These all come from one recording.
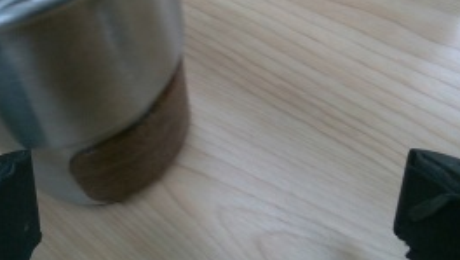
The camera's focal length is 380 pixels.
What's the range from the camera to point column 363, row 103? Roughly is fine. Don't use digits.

Fifteen centimetres

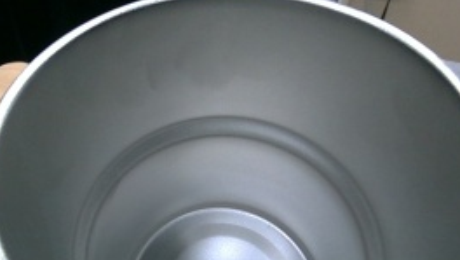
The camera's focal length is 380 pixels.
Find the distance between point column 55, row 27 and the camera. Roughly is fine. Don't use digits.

One hundred thirty-one centimetres

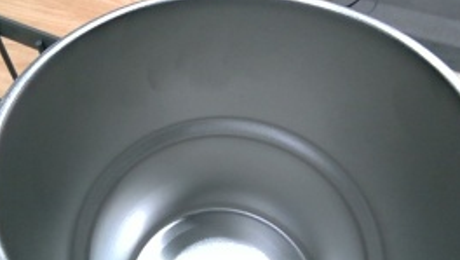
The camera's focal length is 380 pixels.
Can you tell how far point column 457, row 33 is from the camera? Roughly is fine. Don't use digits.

One hundred fifty-one centimetres

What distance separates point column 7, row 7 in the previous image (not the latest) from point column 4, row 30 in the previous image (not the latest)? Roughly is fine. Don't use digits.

Seven centimetres

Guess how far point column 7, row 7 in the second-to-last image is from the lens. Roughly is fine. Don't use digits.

One hundred eighteen centimetres

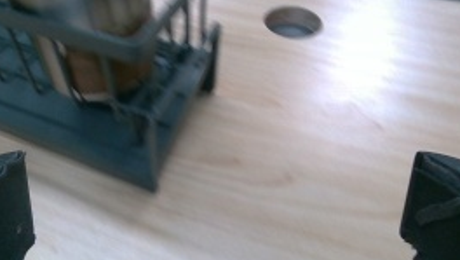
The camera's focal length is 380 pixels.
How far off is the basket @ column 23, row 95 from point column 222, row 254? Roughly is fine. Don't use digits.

Seventeen centimetres

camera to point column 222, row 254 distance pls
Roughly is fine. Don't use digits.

Twenty centimetres

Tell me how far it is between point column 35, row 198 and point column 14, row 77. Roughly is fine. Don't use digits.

Nine centimetres

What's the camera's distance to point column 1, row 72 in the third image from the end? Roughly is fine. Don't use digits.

Fifty-two centimetres

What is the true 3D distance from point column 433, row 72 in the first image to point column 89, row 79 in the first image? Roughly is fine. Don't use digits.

Thirteen centimetres

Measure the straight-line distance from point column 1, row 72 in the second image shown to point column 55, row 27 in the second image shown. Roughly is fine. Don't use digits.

Eighty-nine centimetres

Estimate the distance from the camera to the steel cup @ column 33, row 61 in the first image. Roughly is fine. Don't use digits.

Seven centimetres

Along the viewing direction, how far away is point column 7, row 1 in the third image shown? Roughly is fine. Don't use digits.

Thirty-three centimetres

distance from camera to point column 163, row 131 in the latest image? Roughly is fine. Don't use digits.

Twenty-two centimetres

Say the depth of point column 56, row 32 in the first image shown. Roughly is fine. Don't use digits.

Seven centimetres

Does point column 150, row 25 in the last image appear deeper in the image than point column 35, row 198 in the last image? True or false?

False

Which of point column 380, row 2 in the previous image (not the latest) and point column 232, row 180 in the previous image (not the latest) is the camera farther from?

Point column 380, row 2 in the previous image (not the latest)

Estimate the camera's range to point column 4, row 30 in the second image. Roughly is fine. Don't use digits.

One hundred nineteen centimetres

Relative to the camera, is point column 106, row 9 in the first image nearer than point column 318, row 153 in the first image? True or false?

True

